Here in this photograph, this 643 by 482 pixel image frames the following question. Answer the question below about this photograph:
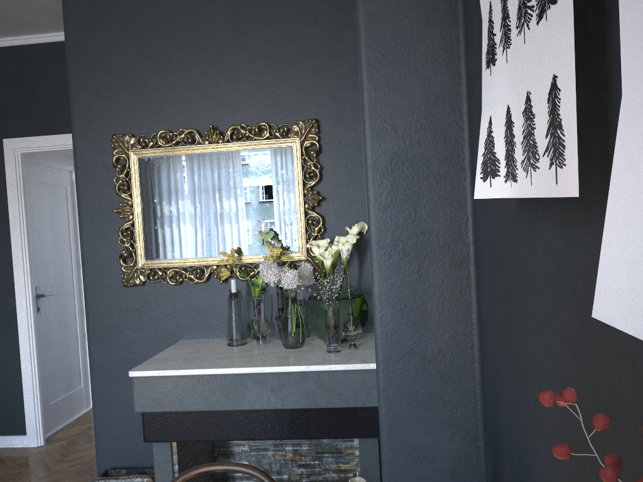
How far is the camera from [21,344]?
410 cm

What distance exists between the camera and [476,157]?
1489 mm

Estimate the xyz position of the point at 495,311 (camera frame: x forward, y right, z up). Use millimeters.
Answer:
(1352, 423, -150)

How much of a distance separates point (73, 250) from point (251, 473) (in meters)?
4.04

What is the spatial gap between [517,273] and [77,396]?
15.1 feet

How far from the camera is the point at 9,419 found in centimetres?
418

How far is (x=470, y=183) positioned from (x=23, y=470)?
3.61 meters

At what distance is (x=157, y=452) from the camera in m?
2.29

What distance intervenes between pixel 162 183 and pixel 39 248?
2.16 m

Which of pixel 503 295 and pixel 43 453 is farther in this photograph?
pixel 43 453

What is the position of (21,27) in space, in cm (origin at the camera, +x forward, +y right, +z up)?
(384, -207, 154)

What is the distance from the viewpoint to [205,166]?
9.06 feet

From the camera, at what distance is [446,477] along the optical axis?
1632 mm

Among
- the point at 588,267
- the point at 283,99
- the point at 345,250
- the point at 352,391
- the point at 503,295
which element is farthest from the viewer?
the point at 283,99

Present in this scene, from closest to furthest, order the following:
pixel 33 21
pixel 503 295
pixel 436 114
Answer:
1. pixel 503 295
2. pixel 436 114
3. pixel 33 21

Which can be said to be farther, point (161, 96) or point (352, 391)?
point (161, 96)

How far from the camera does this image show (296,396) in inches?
85.5

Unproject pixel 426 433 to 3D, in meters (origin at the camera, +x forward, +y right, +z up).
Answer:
(1.63, 0.31, -0.54)

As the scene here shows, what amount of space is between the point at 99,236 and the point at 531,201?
94.4 inches

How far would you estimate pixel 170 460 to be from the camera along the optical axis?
2286 millimetres

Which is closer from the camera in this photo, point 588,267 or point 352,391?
point 588,267

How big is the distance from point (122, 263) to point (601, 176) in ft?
8.28

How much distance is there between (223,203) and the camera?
9.05 ft
